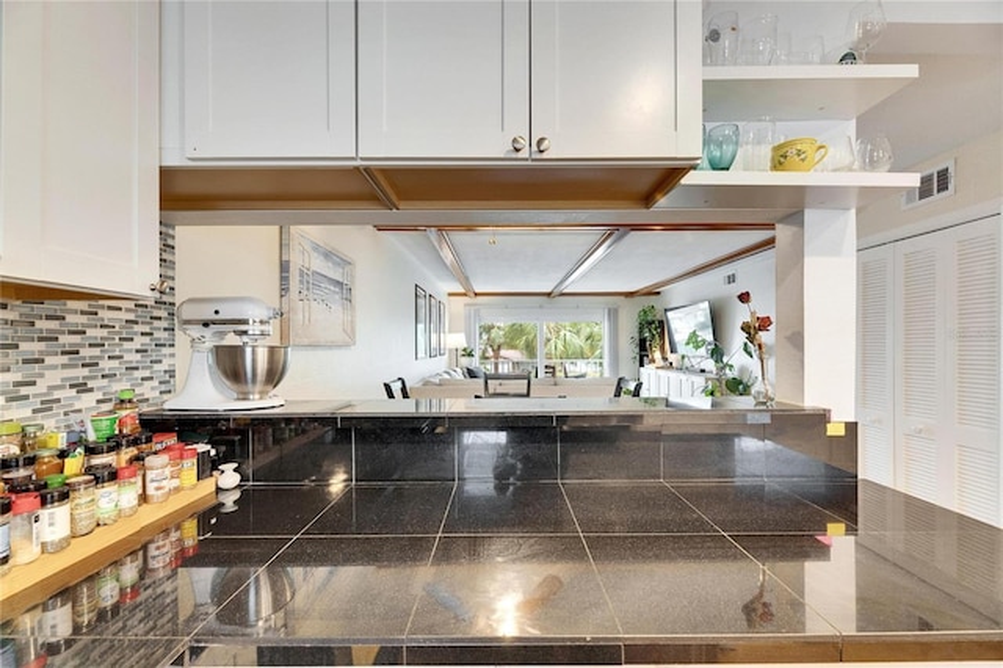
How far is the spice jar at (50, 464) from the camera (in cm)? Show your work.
Edges: (45, 449), (44, 479)
True size ≈ 6.1 cm
Size in pixels = √((45 − 44)² + (479 − 449)²) = 30 px
Focal length ≈ 440 px
Depth = focal length × true size / size in pixels = 440 × 6.1 / 30 = 89.5 cm
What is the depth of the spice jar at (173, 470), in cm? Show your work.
Edges: (174, 444), (170, 491)
True size ≈ 12.1 cm
Size in pixels = √((174 − 170)² + (491 − 444)²) = 47 px
Depth = focal length × true size / size in pixels = 440 × 12.1 / 47 = 113.3 cm
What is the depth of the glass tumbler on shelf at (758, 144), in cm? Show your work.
Edges: (762, 117), (756, 171)
True size ≈ 15.4 cm
Size in pixels = √((762 − 756)² + (171 − 117)²) = 54 px
Depth = focal length × true size / size in pixels = 440 × 15.4 / 54 = 125.5 cm
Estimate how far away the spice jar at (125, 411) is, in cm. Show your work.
Edges: (123, 388), (129, 434)
True size ≈ 12.1 cm
Size in pixels = √((129 − 123)² + (434 − 388)²) = 46 px
Depth = focal length × true size / size in pixels = 440 × 12.1 / 46 = 115.7 cm
